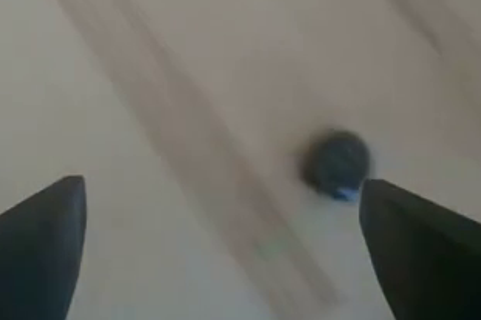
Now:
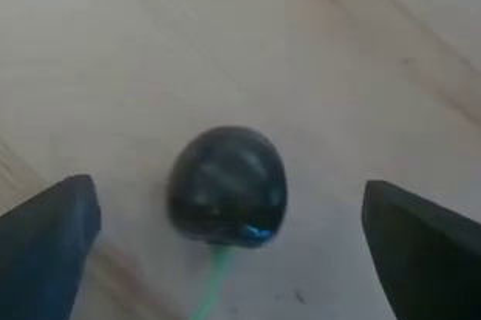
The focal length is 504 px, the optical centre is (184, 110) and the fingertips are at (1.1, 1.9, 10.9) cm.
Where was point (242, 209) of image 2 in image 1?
[339, 179]
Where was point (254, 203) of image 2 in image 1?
[346, 176]
